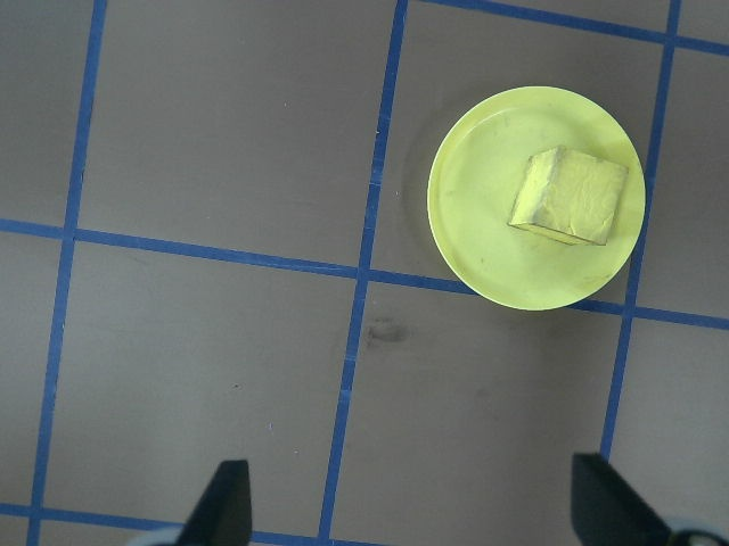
the yellow plate - width:
185 mm.
the yellow plate observed depth:
453 mm.
Distance (the block at (x=567, y=198), the yellow plate at (x=522, y=270)):
81 mm.
